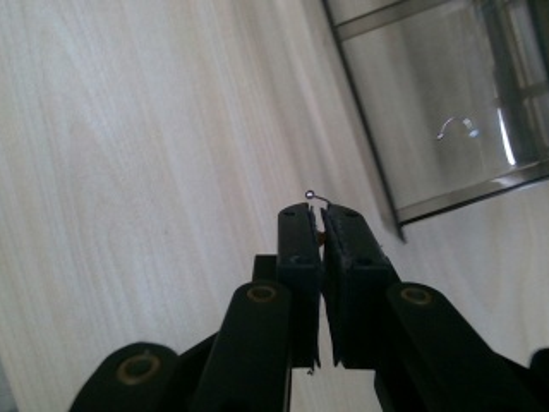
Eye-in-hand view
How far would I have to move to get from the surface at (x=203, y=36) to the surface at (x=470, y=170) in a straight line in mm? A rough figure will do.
I'd say 143 mm.
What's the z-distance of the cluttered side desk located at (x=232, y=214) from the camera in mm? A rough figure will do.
I don't see any cluttered side desk in this image.
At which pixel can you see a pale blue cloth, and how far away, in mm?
This image doesn't seem to have a pale blue cloth in it.
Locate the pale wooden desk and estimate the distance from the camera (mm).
(x=114, y=172), 176 mm
